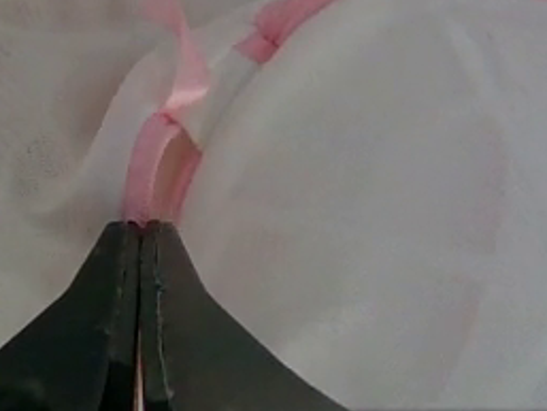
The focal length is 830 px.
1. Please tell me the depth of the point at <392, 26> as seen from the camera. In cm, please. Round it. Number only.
21
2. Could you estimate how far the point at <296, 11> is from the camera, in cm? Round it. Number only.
20
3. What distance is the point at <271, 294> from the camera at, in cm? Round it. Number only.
18
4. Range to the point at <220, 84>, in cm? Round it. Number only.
18
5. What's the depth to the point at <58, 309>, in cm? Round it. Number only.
10
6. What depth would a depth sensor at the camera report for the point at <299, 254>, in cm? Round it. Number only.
19
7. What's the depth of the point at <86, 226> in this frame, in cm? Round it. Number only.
16
